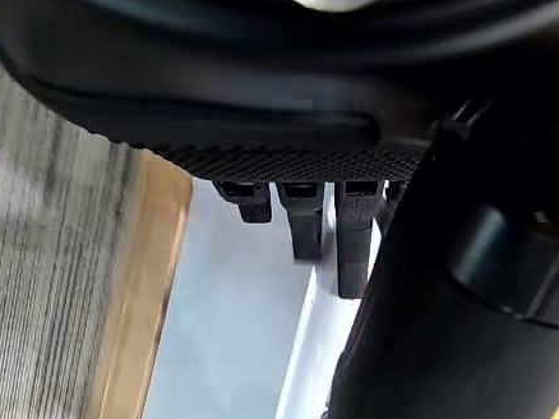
I'd like the distance from the camera to the spot at pixel x=82, y=156.

59 centimetres

I'd like the distance from the camera to the spot at pixel x=557, y=314.

6 centimetres

I'd like the distance from the camera to the spot at pixel x=110, y=307.

62 centimetres

